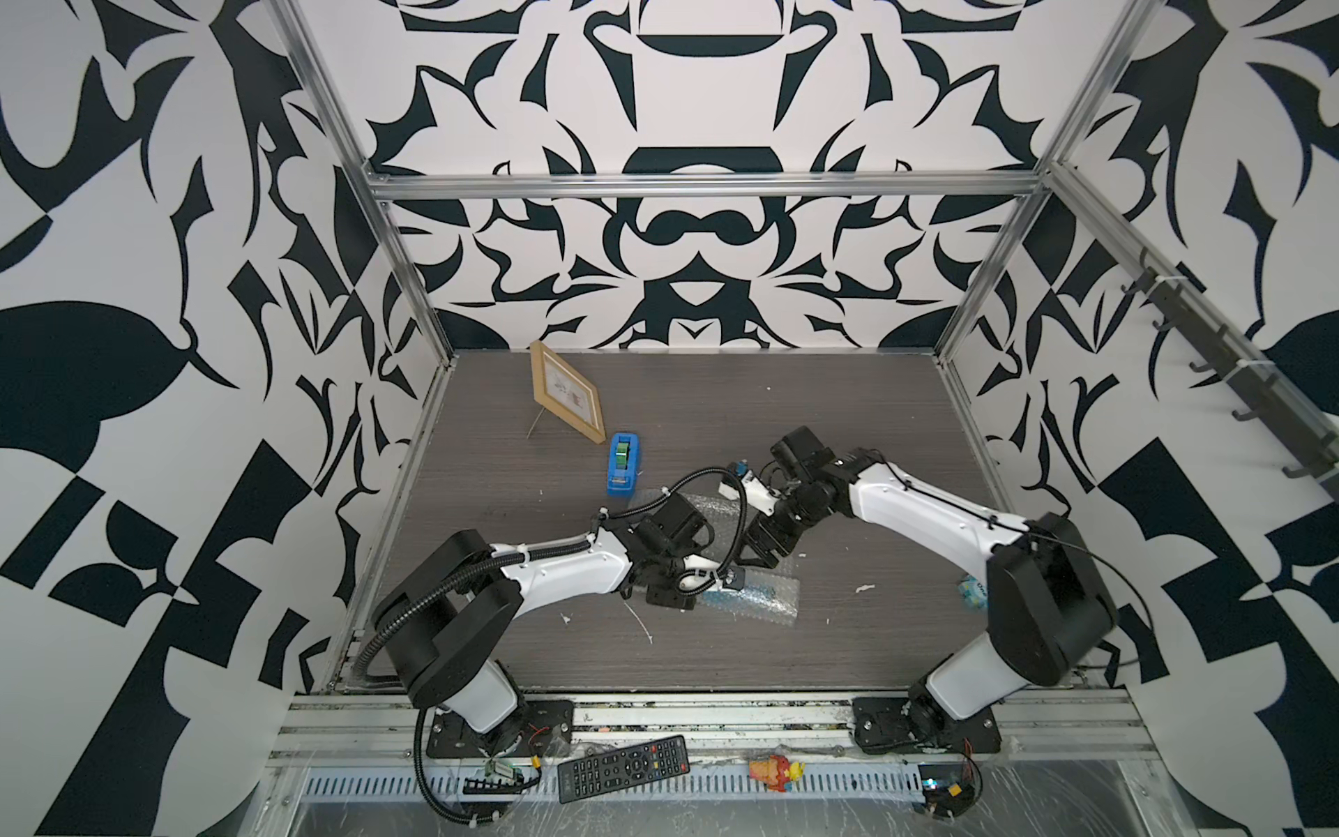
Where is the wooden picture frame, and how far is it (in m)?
(561, 388), 1.022 m
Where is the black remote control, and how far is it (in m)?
(641, 762), 0.717 m
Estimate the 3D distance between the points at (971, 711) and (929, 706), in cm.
6.2
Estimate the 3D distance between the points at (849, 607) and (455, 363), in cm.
97.3
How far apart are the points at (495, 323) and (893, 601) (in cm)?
98.1
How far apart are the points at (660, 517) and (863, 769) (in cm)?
45.0
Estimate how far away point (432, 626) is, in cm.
45.5
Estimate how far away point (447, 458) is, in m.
1.09
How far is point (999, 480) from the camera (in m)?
1.08
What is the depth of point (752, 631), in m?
0.84
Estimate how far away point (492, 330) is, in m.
1.22
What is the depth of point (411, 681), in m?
0.43
